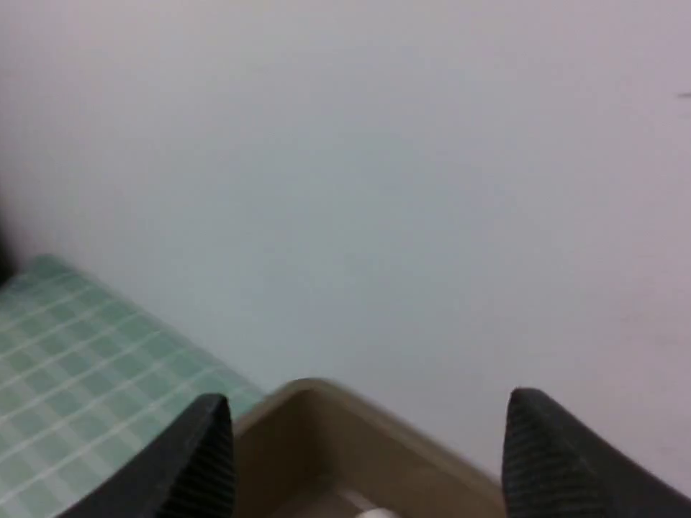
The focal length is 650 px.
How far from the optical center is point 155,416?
2.111ft

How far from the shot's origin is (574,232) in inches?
12.52

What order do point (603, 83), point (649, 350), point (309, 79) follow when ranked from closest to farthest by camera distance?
point (603, 83) → point (649, 350) → point (309, 79)

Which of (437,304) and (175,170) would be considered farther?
(175,170)

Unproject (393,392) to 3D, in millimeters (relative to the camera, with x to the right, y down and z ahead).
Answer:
(36, 101, 489)

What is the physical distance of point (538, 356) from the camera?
37.7cm

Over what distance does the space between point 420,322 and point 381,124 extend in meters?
0.136

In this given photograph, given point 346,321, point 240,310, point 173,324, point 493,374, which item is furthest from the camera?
point 173,324

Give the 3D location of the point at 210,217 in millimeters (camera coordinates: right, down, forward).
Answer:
(-108, -33, 526)

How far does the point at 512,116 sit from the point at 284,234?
8.23 inches

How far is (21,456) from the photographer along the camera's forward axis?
618 mm

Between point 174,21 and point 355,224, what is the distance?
0.178 metres

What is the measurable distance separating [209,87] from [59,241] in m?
0.430

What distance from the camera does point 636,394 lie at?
350 mm

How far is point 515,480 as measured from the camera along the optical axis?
11.0cm

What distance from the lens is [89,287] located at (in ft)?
2.759

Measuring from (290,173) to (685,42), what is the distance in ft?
0.808

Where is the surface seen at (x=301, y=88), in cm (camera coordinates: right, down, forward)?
(-2.6, -9.9, 38.3)

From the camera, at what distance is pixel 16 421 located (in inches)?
25.90

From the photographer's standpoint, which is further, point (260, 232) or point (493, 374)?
point (260, 232)

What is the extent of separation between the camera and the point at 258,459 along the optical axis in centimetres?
47.7

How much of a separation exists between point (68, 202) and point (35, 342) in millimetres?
180

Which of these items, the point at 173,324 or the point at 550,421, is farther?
the point at 173,324
